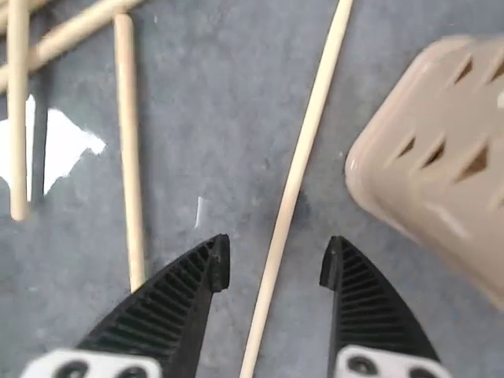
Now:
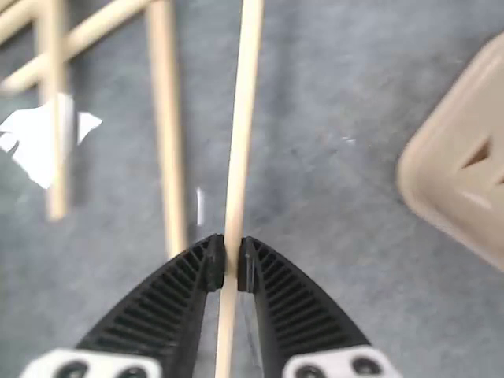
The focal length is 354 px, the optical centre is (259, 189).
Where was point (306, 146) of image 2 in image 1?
[260, 147]
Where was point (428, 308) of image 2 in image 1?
hidden
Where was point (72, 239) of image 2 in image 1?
[35, 242]
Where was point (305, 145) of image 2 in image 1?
[260, 146]
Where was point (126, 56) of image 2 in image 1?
[87, 64]
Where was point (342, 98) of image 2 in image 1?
[292, 102]
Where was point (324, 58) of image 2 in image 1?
[272, 66]
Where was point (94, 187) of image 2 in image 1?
[57, 190]
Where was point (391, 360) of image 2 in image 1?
hidden
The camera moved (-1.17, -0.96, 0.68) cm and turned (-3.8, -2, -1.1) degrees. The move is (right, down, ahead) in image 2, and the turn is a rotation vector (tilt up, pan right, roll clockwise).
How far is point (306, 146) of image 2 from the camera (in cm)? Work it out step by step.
Match in image 1: (260, 147)
Lens distortion: small
With the camera's turn undone = (260, 147) rotated by (3.8, 2, 1.1) degrees = (273, 123)
Shift in x = 273 - 306 = -33 px
Pixels from centre = 273 - 259 = 14 px
Depth = (focal length * move right - pixels from centre * move ahead) / shift = (354 * (-1.17) - 14 * 0.68) / (-33) = (-414.18 - 9.52) / (-33) = -423.7 / (-33) = 12.8 cm
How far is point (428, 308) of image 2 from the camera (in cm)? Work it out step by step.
Match in image 1: hidden, so can't triangulate
Estimated depth: about 15.3 cm
